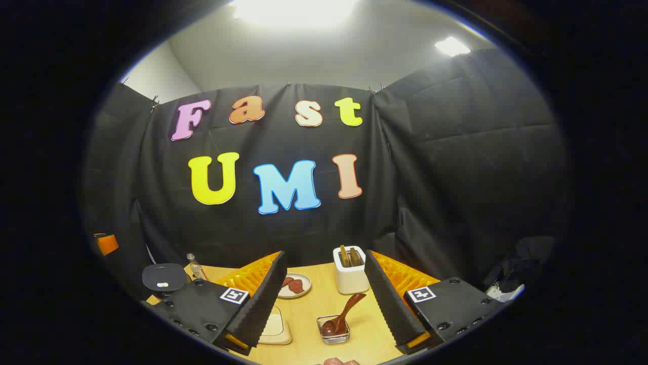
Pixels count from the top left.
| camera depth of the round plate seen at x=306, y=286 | 58.8 centimeters |
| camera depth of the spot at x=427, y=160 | 87.6 centimeters |
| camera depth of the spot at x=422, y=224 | 90.6 centimeters |
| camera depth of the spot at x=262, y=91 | 96.9 centimeters |
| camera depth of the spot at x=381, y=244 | 104.4 centimeters |
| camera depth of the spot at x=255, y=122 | 94.5 centimeters |
